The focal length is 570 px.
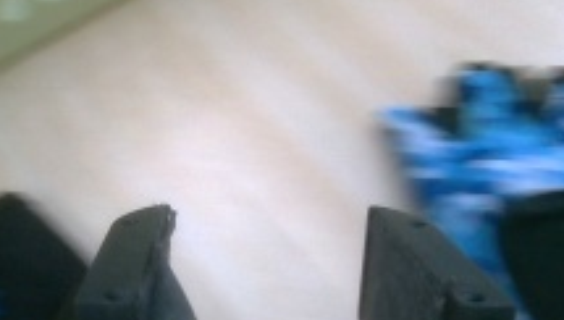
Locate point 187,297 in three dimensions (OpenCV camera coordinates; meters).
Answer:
(-0.028, 0.040, 0.162)

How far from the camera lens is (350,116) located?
0.666ft

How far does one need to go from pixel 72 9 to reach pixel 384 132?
126 mm

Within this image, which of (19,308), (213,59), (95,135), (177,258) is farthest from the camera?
(213,59)

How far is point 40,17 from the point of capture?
0.208 m

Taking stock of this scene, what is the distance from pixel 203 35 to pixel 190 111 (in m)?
0.036

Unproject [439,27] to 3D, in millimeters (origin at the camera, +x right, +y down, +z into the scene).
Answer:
(58, -49, 229)

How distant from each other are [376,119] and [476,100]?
32 millimetres

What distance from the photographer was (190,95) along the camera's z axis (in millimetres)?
203

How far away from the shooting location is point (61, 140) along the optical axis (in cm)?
18.8

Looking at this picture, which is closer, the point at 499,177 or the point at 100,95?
the point at 499,177

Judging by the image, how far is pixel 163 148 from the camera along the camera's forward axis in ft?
0.622

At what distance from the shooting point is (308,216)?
18.0 centimetres

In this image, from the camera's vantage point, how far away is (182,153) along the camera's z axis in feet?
0.621

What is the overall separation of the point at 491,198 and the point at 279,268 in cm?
6.4

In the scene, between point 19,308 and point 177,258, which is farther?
point 177,258

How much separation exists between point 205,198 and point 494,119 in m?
0.093

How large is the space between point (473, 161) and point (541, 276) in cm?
4.0

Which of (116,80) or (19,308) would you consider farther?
(116,80)

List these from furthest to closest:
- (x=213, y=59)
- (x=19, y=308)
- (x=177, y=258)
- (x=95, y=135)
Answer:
1. (x=213, y=59)
2. (x=95, y=135)
3. (x=177, y=258)
4. (x=19, y=308)

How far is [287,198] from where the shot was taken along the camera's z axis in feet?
0.602

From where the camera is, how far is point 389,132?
200 mm

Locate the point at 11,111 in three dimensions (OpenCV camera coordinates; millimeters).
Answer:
(-95, -17, 193)
